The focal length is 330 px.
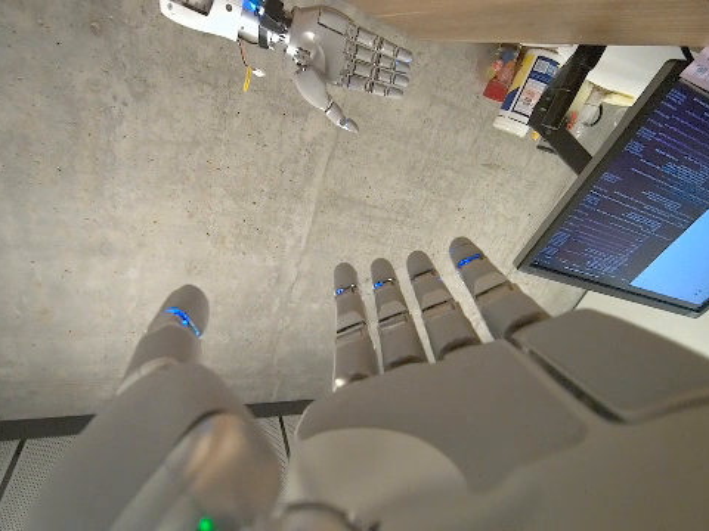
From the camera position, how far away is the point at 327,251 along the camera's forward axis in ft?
4.303

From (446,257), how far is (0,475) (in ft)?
6.095

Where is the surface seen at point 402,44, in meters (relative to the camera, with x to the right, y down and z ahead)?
(0.143, -0.635, 1.078)

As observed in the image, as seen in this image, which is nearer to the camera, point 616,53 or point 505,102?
point 616,53

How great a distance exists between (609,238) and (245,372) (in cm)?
134.2

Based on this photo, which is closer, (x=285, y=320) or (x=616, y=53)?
(x=616, y=53)

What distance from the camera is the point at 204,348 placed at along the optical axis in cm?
129.5

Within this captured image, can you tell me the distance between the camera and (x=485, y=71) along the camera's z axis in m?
1.211

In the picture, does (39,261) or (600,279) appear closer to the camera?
(600,279)

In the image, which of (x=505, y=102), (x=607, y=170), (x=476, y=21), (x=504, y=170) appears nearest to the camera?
(x=607, y=170)

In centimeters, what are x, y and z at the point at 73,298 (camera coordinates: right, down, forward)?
(-94.3, 10.2, 100.9)

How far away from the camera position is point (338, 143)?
3.714 ft

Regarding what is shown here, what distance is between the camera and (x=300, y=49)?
1.338 feet

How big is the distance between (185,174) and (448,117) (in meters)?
0.930

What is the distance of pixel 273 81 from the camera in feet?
3.172

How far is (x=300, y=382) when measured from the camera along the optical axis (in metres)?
1.612

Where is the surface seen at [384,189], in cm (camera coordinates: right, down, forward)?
(10.8, -26.6, 128.8)

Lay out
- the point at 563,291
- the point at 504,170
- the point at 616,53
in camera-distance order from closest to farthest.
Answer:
the point at 616,53 → the point at 504,170 → the point at 563,291

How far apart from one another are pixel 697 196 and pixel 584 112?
2.215 ft

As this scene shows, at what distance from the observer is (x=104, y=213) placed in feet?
3.074

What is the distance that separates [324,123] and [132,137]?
1.863ft

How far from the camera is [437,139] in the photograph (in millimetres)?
1275

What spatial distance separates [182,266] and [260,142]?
1.575 feet
